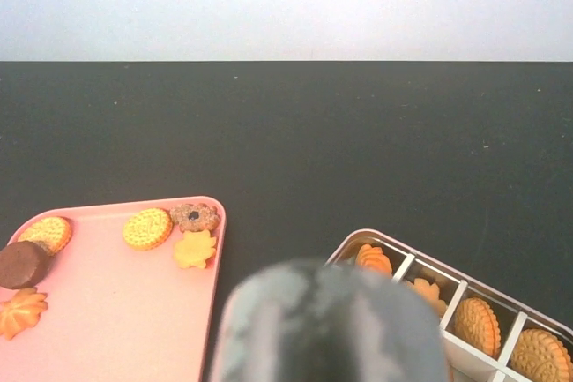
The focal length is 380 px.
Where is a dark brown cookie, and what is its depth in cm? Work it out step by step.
Location: (23, 258)
Edge pixels: (12, 289), (28, 241)
Span in pixels = √((28 − 12)² + (289 − 241)²) = 51 px
Physical span ≈ 4.4 cm
Distance from the camera = focal length × physical span ÷ span in pixels = 380 × 4.4 ÷ 51 = 32.8 cm
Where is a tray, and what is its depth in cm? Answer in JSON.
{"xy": [108, 357], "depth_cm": 30.8}
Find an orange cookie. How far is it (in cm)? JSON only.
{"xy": [539, 357], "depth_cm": 25.0}
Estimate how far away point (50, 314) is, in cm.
33.6
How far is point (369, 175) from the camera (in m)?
0.42
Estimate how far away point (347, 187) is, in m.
0.41
